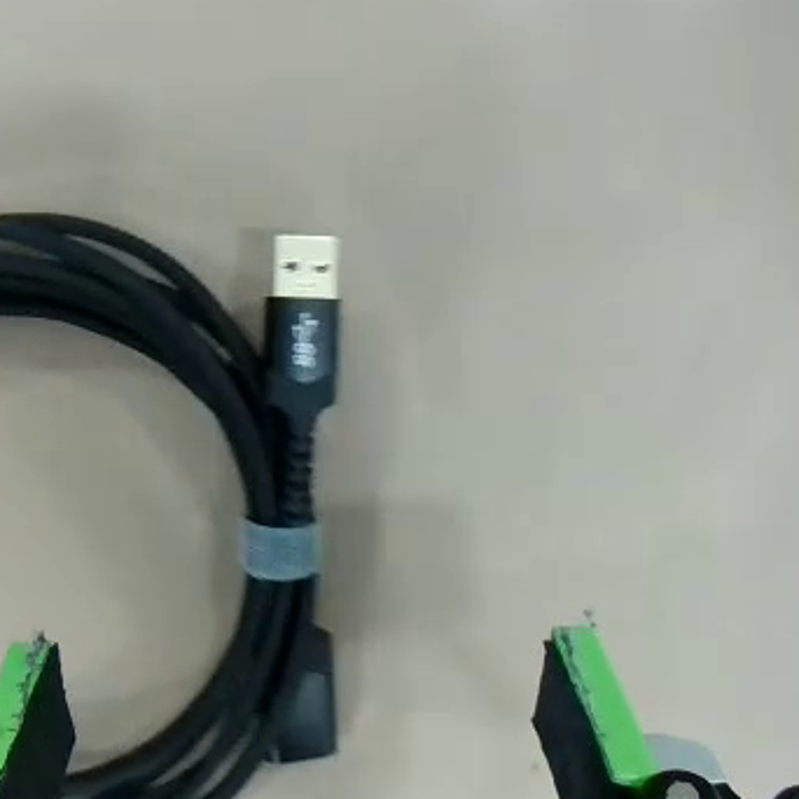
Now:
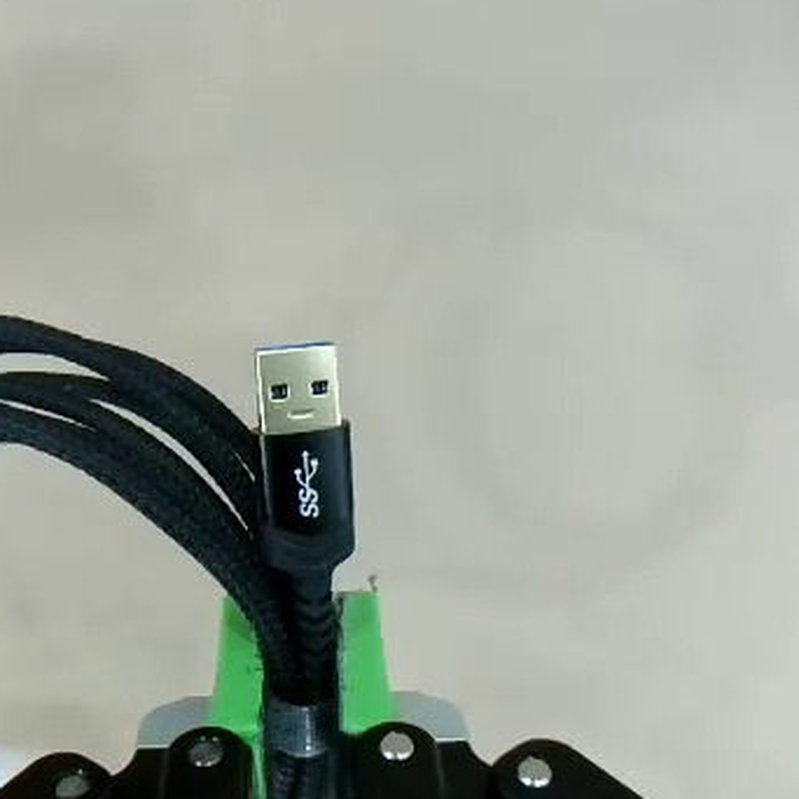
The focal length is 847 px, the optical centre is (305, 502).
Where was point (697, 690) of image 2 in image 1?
out of view
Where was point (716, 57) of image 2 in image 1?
[670, 381]
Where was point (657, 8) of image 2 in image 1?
[596, 296]
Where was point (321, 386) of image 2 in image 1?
moved
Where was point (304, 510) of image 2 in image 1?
moved
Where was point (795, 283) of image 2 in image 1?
[715, 709]
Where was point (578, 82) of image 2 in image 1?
[449, 407]
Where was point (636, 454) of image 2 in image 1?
out of view
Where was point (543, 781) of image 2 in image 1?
on the gripper
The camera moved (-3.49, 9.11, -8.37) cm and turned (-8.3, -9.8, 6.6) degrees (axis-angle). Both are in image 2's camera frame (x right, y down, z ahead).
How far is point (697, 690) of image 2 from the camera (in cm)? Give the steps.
Match in image 1: out of view, so can't triangulate
Estimated depth ≈ 32.8 cm
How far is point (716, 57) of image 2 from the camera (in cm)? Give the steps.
Match in image 1: (670, 381)
Lens distortion: too large to triangulate
Estimated depth ≈ 24.2 cm
